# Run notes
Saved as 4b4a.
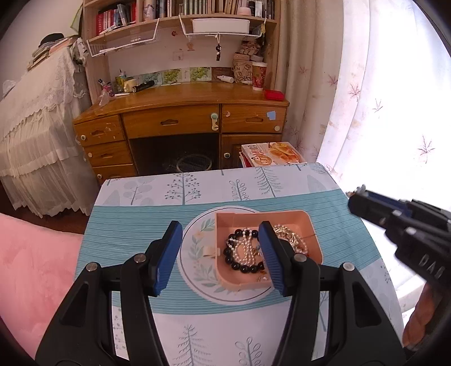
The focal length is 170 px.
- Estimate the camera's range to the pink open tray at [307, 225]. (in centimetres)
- 29.6 cm.
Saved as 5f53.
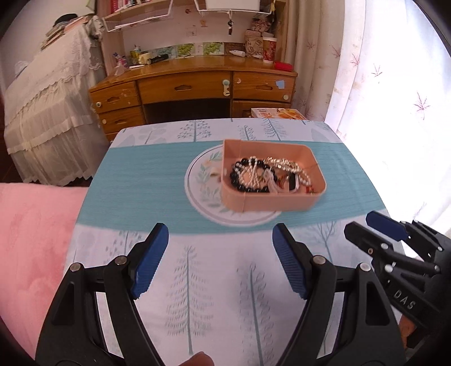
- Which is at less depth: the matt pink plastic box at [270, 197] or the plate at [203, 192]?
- The matt pink plastic box.
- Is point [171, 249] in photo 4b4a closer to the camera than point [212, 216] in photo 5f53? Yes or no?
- Yes.
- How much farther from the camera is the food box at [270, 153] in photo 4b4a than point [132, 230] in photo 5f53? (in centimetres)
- 45.7 cm.
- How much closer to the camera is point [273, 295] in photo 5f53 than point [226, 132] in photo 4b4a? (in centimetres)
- 67.5 cm.
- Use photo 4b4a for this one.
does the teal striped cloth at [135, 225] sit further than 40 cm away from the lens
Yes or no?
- No.
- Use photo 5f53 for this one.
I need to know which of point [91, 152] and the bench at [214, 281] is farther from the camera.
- Point [91, 152].
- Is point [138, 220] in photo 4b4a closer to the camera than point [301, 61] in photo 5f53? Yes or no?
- Yes.
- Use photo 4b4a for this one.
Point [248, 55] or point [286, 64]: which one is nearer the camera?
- Point [286, 64].
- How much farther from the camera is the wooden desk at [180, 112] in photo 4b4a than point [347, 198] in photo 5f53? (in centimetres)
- 47.7 cm.
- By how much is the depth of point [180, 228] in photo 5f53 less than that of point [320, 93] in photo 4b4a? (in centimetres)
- 33.5 cm.
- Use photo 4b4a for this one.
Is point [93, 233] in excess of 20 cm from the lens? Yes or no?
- Yes.
